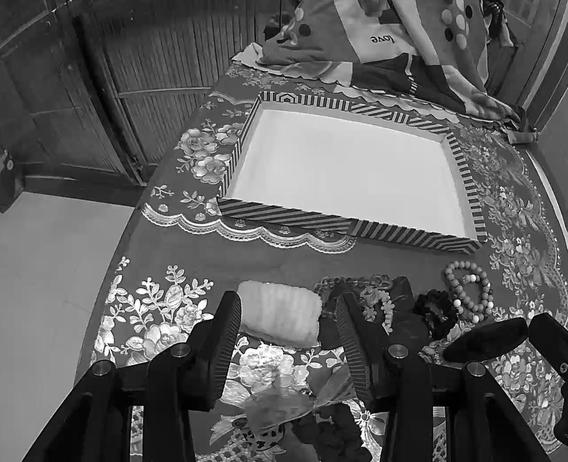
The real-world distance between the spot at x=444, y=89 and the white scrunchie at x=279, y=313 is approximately 60 centimeters.
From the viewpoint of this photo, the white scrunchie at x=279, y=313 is 23 centimeters away.
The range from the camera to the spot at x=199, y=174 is 35 centimeters.
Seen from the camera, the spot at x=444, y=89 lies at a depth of 48 centimeters.
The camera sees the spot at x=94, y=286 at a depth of 109 centimeters.
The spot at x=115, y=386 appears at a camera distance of 6 centimeters.
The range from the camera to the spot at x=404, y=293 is 25 centimeters.
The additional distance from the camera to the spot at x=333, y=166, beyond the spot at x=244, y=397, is 14 centimeters.
